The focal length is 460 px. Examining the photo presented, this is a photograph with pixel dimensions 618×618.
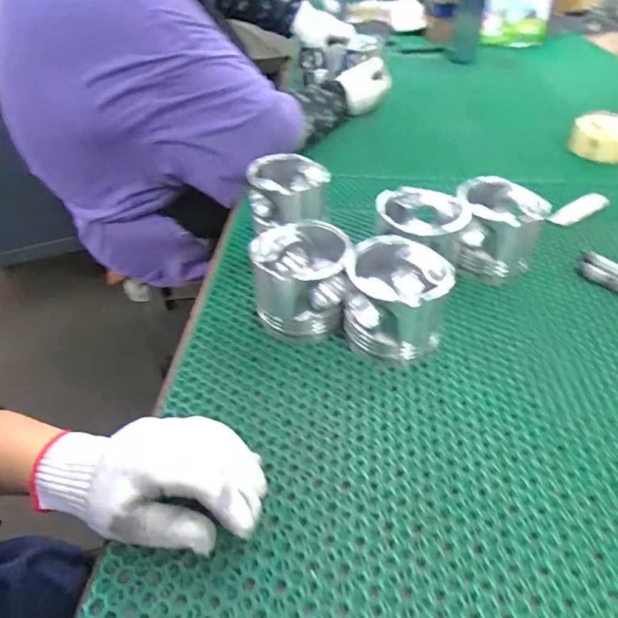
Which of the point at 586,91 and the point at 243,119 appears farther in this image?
the point at 586,91

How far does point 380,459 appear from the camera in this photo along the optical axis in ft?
1.199

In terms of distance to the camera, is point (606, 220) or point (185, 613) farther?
point (606, 220)

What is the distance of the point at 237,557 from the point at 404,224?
34.6 centimetres

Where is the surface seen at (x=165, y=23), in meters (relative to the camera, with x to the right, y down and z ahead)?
(-0.176, -0.352, 0.578)

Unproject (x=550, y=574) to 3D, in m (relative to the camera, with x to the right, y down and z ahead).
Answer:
(0.163, 0.179, 0.300)

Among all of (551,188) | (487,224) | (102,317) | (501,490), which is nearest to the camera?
(501,490)

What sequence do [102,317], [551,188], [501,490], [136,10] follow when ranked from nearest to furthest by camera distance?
[501,490]
[136,10]
[551,188]
[102,317]

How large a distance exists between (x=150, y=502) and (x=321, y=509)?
0.119m

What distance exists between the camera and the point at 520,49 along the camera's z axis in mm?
1337

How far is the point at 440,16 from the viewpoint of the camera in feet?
4.564

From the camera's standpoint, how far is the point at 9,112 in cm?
88.2

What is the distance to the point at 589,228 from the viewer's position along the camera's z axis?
0.609 meters

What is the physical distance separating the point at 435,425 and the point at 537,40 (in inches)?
57.65

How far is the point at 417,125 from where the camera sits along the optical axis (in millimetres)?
1398

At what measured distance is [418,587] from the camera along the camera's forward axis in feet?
0.974

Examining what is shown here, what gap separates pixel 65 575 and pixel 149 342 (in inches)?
42.86

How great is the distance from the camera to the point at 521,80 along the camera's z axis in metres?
1.283

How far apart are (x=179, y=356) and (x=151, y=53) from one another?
0.405 m

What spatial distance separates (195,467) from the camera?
305 millimetres

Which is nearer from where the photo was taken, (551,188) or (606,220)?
(606,220)

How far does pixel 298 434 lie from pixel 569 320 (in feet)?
1.043

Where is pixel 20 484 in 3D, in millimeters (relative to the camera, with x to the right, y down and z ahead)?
(-207, 127, 341)
